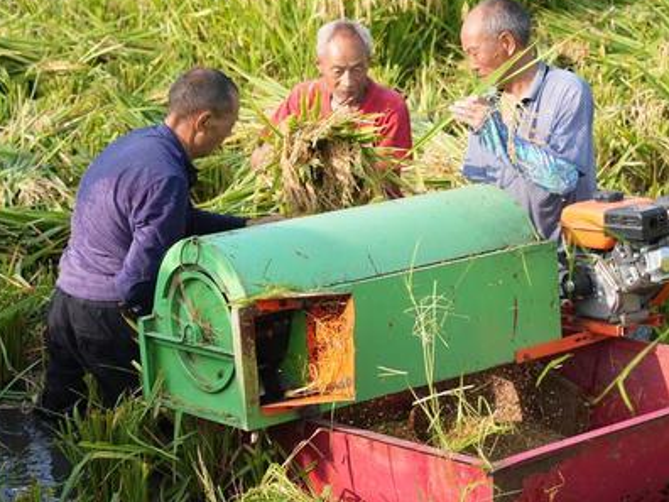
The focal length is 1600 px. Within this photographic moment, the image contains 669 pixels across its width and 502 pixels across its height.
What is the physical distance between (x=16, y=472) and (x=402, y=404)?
1.44 m

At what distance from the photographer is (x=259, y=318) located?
5.13m

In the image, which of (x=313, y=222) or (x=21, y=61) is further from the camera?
(x=21, y=61)

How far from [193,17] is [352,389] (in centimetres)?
436

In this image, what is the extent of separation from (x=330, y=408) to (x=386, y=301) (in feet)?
1.26

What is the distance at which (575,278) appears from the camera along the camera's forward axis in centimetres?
557

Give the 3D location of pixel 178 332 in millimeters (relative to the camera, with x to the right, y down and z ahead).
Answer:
(-517, 269, 5321)

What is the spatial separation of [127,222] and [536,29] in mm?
4037

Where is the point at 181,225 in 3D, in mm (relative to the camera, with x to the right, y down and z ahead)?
(-530, -88, 5568)

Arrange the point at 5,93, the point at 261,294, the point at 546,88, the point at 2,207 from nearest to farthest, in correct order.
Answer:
the point at 261,294
the point at 546,88
the point at 2,207
the point at 5,93

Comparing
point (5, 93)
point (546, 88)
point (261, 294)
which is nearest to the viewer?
point (261, 294)

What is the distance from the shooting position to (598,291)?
18.2 ft

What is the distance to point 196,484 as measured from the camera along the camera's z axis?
5383 millimetres

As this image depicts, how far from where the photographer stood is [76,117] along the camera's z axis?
8272 millimetres

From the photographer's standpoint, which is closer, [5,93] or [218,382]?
[218,382]

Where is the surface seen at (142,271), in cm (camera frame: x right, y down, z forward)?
(-66, 7, 553)

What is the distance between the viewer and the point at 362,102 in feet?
21.7

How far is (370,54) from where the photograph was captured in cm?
667

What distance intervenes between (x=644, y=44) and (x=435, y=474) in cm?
422

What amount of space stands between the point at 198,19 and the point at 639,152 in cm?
271

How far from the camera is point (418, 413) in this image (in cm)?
562

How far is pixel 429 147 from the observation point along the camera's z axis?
766 centimetres
